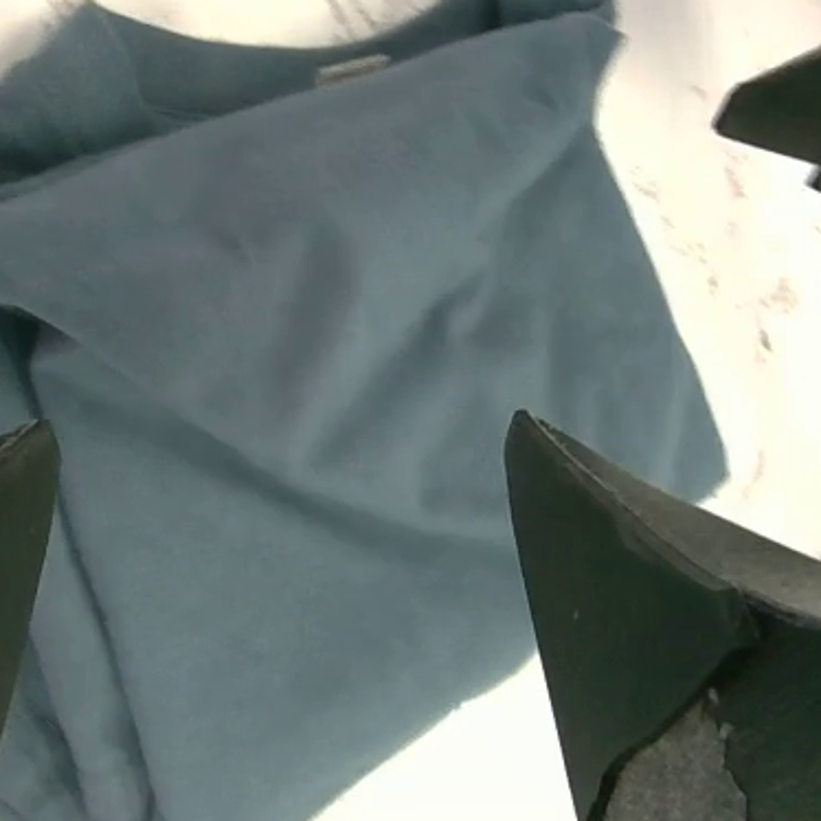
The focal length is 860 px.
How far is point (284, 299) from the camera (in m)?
0.20
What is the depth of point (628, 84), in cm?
34.6
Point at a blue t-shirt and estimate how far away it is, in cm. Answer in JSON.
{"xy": [297, 290], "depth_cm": 20.5}
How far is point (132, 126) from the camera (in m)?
0.22
